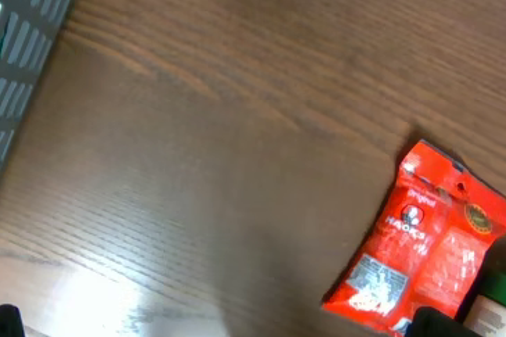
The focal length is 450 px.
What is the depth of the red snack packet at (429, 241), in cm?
39.3
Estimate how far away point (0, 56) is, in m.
0.257
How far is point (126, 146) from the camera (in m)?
0.391
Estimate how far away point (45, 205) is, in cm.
39.3
